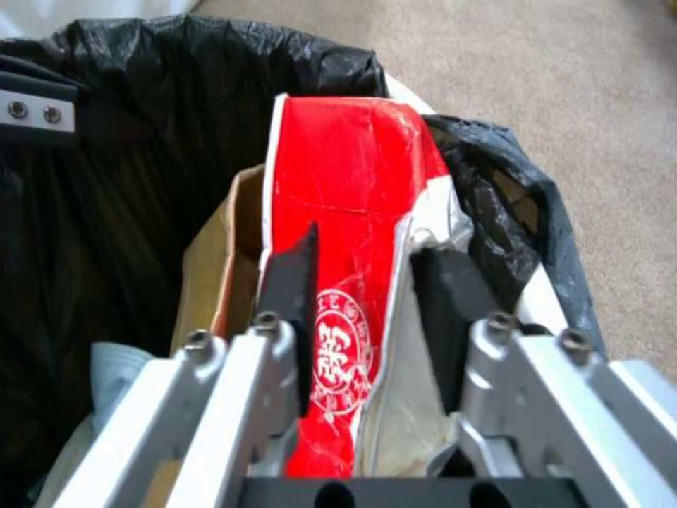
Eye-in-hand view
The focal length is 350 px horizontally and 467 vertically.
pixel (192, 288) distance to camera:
20 cm
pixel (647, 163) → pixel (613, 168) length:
9 cm
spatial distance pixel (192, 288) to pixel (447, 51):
88 cm
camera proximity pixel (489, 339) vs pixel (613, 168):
Pixel (489, 339)
